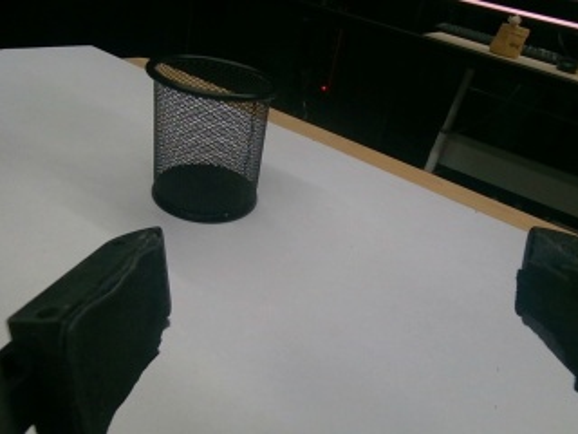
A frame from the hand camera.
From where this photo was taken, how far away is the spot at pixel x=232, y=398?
7.3 in
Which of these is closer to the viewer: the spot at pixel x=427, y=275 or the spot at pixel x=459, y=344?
The spot at pixel x=459, y=344
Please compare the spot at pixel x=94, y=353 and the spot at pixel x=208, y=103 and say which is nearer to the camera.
The spot at pixel x=94, y=353
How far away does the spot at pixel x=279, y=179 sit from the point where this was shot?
14.7 in
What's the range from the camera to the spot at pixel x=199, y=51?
58.2 in
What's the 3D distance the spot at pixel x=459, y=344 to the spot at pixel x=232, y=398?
5.6 in
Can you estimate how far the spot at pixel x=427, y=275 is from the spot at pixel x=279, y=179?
6.3 in
